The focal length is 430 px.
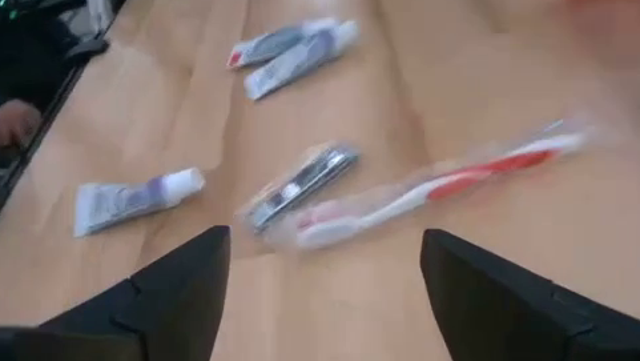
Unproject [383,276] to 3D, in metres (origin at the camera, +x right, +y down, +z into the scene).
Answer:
(0.031, 0.047, 0.217)

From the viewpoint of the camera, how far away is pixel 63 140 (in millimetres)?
380

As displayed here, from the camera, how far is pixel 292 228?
25.0cm

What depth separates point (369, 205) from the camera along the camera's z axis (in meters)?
0.248

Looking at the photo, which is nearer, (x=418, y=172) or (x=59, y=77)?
(x=418, y=172)

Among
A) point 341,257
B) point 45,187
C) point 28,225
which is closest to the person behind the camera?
point 341,257

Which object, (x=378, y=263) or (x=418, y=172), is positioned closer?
(x=378, y=263)

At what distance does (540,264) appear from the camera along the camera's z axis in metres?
0.204

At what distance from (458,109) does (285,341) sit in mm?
177

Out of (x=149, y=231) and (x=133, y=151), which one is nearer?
(x=149, y=231)

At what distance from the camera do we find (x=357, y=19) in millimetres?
389

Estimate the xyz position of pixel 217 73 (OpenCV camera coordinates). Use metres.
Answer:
(-0.093, -0.097, 0.386)

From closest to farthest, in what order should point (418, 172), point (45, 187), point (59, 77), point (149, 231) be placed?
point (418, 172), point (149, 231), point (45, 187), point (59, 77)

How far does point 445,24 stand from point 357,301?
0.243 m

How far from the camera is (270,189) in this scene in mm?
269

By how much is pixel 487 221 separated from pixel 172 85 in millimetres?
300

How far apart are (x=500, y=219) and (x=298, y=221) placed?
106 millimetres

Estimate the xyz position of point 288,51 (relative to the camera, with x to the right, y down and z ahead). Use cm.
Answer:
(-2.7, -10.6, 35.3)

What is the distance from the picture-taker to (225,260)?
0.098 metres

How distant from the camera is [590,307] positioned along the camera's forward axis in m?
0.071

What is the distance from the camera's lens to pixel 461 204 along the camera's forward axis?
235mm

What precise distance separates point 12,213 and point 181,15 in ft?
0.960

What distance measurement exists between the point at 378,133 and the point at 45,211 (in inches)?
10.04
